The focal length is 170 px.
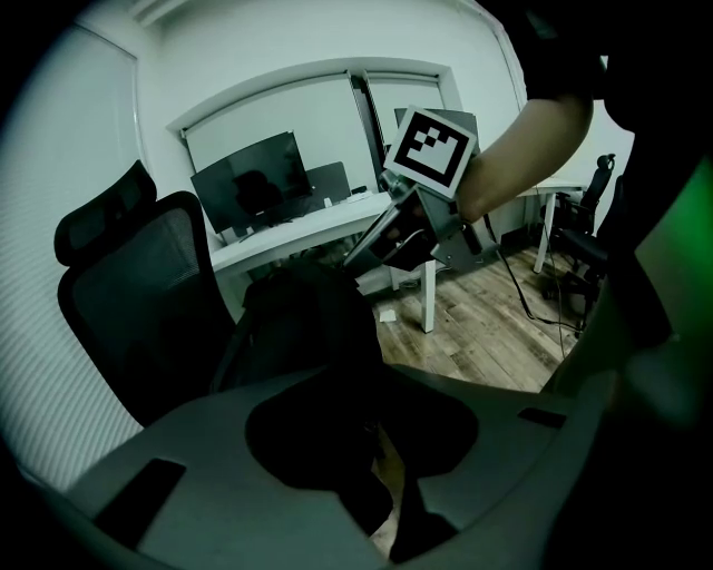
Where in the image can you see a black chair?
(121, 290)

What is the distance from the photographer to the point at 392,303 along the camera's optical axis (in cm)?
142.1

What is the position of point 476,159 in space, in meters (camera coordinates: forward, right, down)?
(0.126, 0.118, -0.122)

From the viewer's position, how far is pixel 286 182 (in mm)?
835

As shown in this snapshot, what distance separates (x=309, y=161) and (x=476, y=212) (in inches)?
54.06

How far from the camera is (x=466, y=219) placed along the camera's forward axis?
6.20 inches

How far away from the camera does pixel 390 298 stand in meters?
1.472

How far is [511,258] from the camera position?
1.399 metres

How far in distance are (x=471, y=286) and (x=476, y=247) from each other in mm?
1414

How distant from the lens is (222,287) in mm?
1080

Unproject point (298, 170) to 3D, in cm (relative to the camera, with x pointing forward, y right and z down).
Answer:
(81.8, -33.3, -62.1)

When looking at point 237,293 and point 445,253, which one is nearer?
point 445,253

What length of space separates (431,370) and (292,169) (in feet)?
4.526

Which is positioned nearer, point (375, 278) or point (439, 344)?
point (439, 344)

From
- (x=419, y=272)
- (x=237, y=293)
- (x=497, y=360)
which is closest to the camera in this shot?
(x=497, y=360)

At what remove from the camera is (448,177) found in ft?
0.386

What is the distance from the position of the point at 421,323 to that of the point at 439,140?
1197mm

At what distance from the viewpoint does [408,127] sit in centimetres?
10.8
